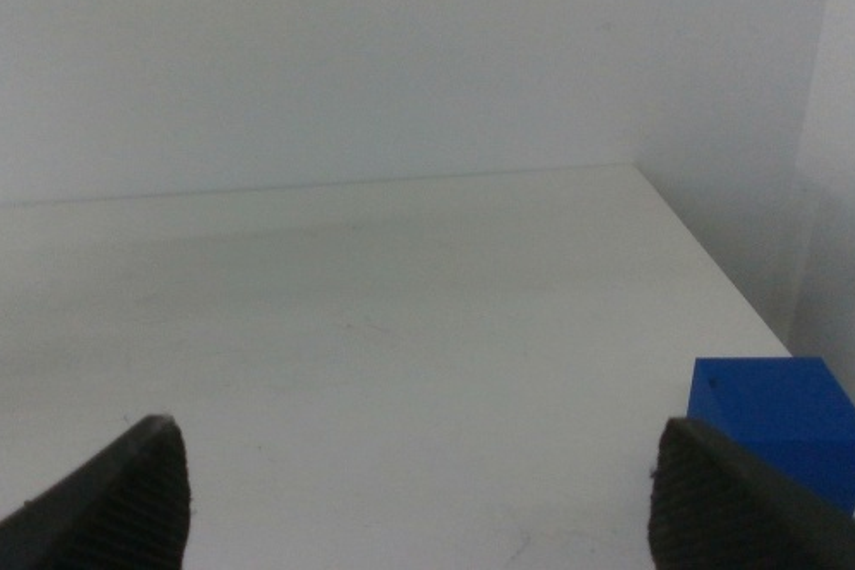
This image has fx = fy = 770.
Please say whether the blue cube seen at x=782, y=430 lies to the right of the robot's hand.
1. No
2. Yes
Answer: 2. Yes
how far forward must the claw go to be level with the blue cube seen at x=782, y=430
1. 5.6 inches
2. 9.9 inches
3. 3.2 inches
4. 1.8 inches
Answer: 1. 5.6 inches
